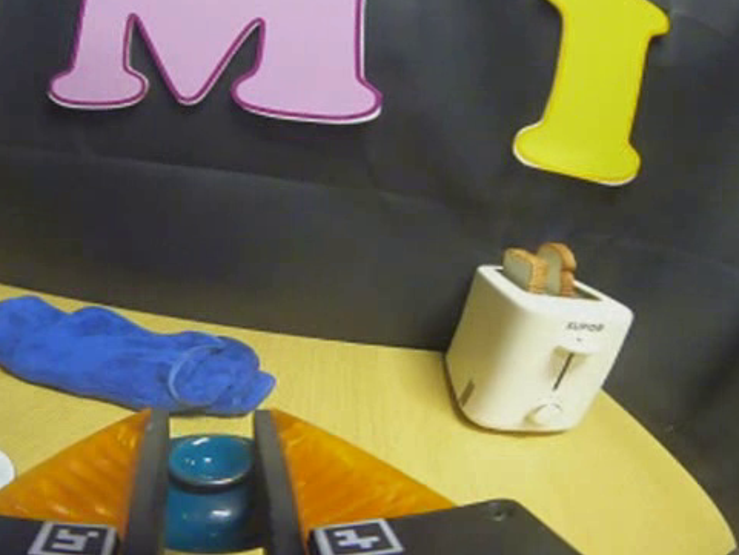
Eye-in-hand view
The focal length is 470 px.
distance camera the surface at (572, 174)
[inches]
20.9 in

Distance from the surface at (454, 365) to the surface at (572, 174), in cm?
30.5 cm

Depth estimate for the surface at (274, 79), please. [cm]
43.6 cm

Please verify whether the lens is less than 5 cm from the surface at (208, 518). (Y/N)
N

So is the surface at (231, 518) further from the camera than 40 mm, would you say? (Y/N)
Y

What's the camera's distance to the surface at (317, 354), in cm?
56.3 cm

